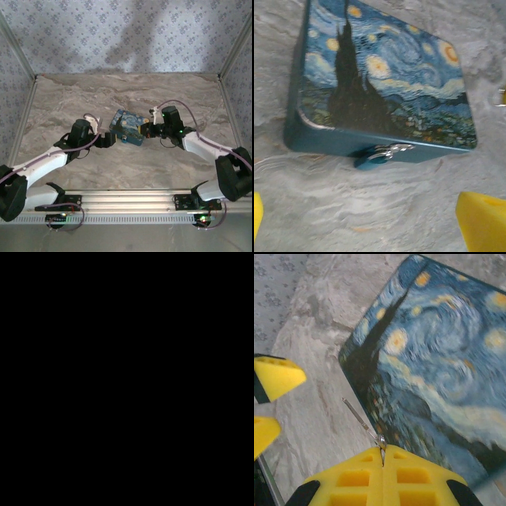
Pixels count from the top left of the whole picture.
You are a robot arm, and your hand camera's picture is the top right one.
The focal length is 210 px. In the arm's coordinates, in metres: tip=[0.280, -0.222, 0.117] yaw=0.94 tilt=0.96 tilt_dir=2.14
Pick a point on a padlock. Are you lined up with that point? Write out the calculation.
Padlock: pixel (371, 161)
Where the gripper would land if lowered vertically: (305, 210)
Gap right in the picture ≈ 0.052 m
Gap up in the picture ≈ 0.043 m
Picture right, in the arm's axes = (cos(yaw), sin(yaw)) = (cos(0.94), sin(0.94)) = (0.590, 0.808)
Picture up, in the arm's axes = (-sin(yaw), cos(yaw)) = (-0.808, 0.590)
Move = gap right × picture right + gap up × picture up = 0.052 × (0.590, 0.808) + 0.043 × (-0.808, 0.590) = (-0.004, 0.067) m
Target = tip + move = (0.280, -0.222) + (-0.004, 0.067) = (0.276, -0.155) m
Length of the move = √((-0.004)² + 0.067²) = 0.067 m
Lined up (within 0.02 m)? 0.067 ≥ 0.02, so no
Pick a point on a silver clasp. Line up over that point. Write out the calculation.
Silver clasp: pixel (391, 149)
Where the gripper would land if lowered vertically: (305, 210)
Gap right in the picture ≈ 0.056 m
Gap up in the picture ≈ 0.047 m
Picture right, in the arm's axes = (cos(yaw), sin(yaw)) = (cos(0.94), sin(0.94)) = (0.590, 0.808)
Picture up, in the arm's axes = (-sin(yaw), cos(yaw)) = (-0.808, 0.590)
Move = gap right × picture right + gap up × picture up = 0.056 × (0.590, 0.808) + 0.047 × (-0.808, 0.590) = (-0.005, 0.073) m
Target = tip + move = (0.280, -0.222) + (-0.005, 0.073) = (0.275, -0.149) m
Length of the move = √((-0.005)² + 0.073²) = 0.073 m
Lined up already (within 0.02 m)? 0.073 ≥ 0.02, so no
